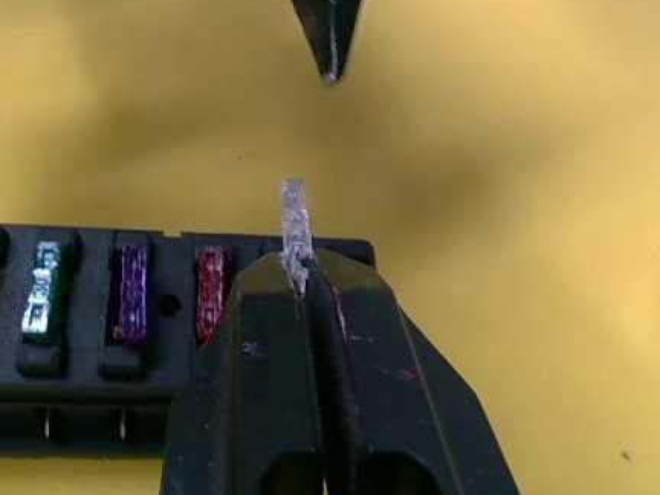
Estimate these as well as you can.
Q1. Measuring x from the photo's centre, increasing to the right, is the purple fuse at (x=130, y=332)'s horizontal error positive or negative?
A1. negative

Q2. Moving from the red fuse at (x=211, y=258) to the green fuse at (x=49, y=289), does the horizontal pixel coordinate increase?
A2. no

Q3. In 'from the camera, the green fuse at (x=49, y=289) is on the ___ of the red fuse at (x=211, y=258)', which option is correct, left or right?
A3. left

